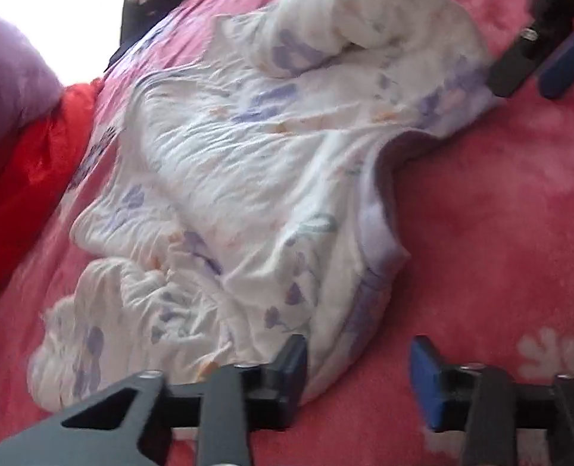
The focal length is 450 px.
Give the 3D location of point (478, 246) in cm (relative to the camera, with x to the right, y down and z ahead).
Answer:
(7.9, 0.5, 17.2)

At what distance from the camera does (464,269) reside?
0.170 metres

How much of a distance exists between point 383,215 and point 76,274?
1.125ft

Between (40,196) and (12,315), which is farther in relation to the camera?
(40,196)

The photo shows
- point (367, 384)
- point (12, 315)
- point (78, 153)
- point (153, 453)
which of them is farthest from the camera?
point (78, 153)

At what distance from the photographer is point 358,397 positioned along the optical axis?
0.166 metres

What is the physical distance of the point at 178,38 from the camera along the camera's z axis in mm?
759

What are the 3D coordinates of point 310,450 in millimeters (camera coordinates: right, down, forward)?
(7, 87, 164)

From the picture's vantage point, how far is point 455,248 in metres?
0.178

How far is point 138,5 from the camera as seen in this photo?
109.0 centimetres

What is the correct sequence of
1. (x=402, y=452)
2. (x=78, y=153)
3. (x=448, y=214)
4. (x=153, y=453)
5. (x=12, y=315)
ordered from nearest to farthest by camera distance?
1. (x=153, y=453)
2. (x=402, y=452)
3. (x=448, y=214)
4. (x=12, y=315)
5. (x=78, y=153)

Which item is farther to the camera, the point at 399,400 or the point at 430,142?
the point at 430,142

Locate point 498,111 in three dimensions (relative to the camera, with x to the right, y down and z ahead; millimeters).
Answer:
(106, -64, 203)

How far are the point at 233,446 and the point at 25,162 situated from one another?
0.649 metres

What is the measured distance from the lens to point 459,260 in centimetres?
17.3

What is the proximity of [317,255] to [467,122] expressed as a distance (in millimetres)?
103

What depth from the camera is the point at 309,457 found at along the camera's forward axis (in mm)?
162

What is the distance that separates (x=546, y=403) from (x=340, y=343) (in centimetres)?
9.7

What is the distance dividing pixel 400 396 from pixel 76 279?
34.6cm

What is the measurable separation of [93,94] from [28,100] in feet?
0.816

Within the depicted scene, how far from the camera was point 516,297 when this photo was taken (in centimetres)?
14.8

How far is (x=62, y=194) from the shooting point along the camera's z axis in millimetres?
573
